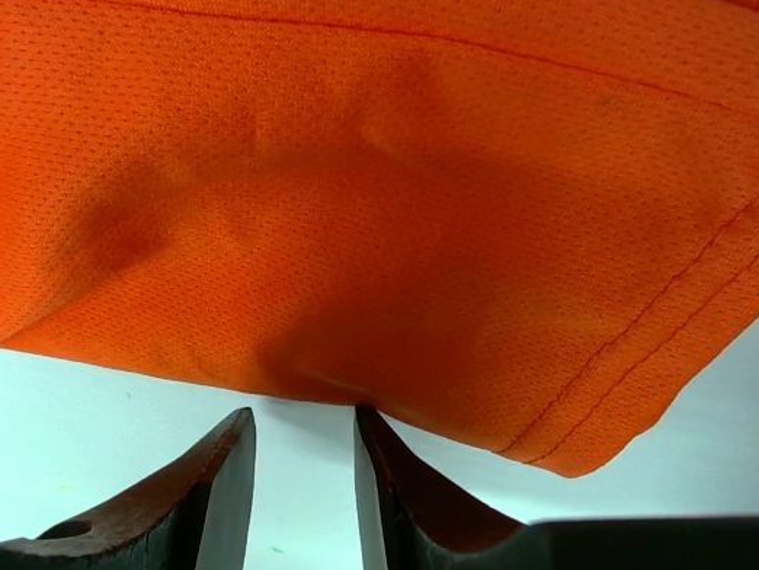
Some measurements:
The orange cloth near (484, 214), relative to the gripper: left side or right side?
Options: left | right
Answer:
right
